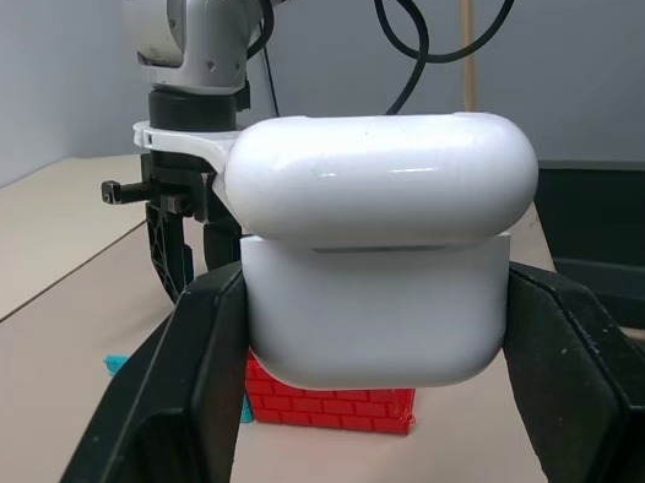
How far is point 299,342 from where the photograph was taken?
0.291 feet

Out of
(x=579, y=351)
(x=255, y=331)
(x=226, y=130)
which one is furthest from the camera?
(x=226, y=130)

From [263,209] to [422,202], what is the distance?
0.081 feet

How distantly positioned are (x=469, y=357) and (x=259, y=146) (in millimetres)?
52

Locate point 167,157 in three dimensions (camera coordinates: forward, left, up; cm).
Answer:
(25.8, 8.3, 4.5)

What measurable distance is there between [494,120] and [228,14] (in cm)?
21.9

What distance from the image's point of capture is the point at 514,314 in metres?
0.09

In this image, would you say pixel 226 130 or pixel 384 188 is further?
pixel 226 130

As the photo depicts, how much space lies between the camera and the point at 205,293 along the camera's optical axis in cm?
8.1

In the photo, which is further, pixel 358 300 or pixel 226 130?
pixel 226 130

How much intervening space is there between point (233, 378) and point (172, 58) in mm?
214

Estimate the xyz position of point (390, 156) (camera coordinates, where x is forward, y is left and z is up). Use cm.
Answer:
(7.4, -1.0, 1.3)

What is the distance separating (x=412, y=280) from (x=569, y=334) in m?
0.03

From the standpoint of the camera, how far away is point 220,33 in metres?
0.25

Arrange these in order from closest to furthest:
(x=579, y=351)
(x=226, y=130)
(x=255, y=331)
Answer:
(x=579, y=351), (x=255, y=331), (x=226, y=130)

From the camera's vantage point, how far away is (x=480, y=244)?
84mm

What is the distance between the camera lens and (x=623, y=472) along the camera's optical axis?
0.06 meters

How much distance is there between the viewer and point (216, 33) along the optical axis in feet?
0.82

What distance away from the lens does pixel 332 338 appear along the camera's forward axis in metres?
0.09

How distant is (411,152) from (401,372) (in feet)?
0.13

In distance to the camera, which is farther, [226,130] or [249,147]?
[226,130]

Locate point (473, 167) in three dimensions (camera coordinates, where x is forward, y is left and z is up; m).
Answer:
(0.072, -0.023, 0.011)

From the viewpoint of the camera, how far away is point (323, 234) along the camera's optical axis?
0.08 metres
